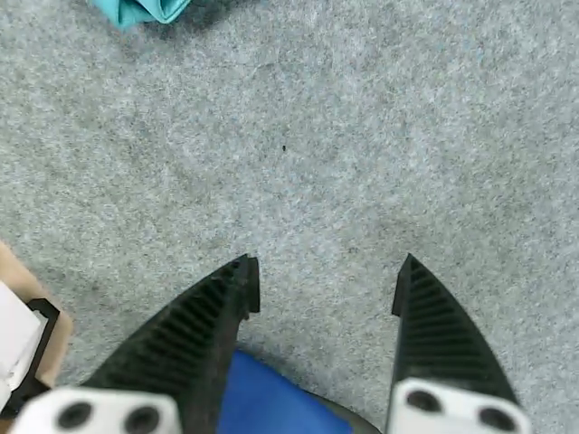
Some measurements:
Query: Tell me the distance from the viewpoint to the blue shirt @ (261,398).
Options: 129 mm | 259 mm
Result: 259 mm
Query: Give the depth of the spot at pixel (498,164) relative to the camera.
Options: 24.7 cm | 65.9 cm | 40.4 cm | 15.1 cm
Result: 24.7 cm
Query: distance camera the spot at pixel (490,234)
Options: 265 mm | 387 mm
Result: 265 mm
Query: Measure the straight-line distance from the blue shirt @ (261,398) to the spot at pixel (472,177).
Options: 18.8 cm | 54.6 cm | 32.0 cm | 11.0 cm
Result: 18.8 cm
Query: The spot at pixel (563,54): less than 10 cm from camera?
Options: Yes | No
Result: No
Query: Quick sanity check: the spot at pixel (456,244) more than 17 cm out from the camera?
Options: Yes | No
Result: Yes
